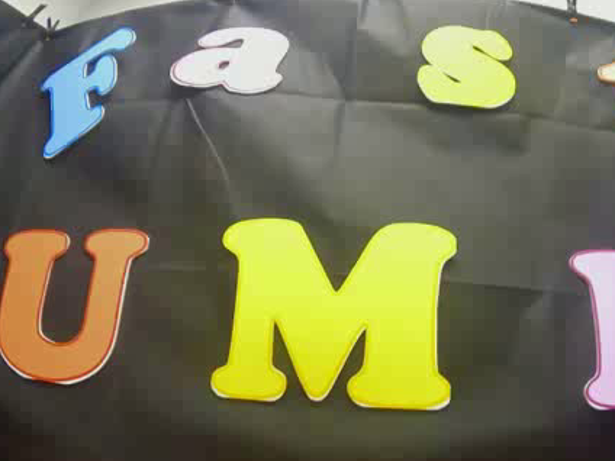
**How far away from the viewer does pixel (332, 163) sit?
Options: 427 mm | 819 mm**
819 mm

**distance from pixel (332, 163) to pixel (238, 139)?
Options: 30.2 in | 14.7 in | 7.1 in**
7.1 in

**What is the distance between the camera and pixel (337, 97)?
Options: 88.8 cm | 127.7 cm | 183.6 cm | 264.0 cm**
88.8 cm

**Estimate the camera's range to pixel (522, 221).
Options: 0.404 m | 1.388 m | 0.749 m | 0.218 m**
0.749 m

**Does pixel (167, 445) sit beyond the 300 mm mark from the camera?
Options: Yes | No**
Yes

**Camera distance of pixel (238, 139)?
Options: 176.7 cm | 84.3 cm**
84.3 cm

